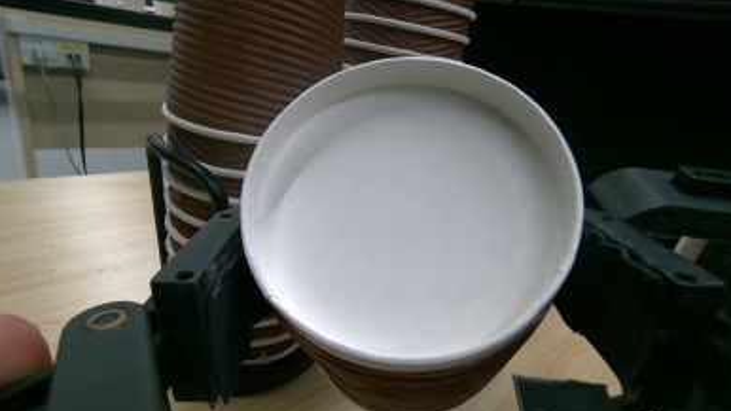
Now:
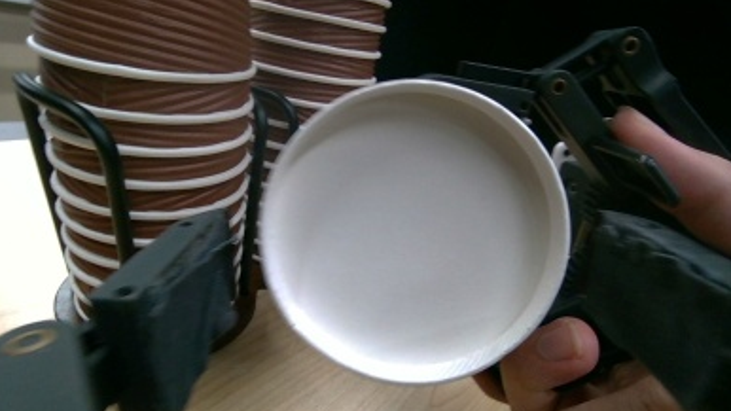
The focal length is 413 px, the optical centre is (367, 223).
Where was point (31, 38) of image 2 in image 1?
[164, 107]
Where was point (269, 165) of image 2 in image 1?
hidden
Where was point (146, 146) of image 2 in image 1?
hidden
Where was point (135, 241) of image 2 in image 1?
hidden
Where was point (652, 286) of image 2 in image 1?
on the gripper
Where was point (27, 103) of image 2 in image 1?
[153, 157]
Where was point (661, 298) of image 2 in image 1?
on the gripper
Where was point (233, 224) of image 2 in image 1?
hidden
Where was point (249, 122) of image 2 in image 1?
hidden
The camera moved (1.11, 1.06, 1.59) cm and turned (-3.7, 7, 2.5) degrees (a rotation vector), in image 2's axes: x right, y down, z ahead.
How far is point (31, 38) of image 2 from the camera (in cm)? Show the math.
In image 1: (164, 107)
Lens distortion: small
Corrected for the turn = (164, 107) rotated by (3.7, -7, -2.5) degrees = (86, 79)
Disparity in x = 86 − 31 = 55 px
Pixels from centre = 86 − 367 = -281 px
Depth = (focal length × move right − pixels from centre × move ahead) / disparity = (413 × 1.11 − (-281) × 1.59) / 55 = (458.43 − (-446.79)) / 55 = 905.22 / 55 = 16.5 cm
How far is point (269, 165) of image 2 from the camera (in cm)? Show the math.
In image 1: hidden, so can't triangulate
Estimated depth ≈ 24.9 cm
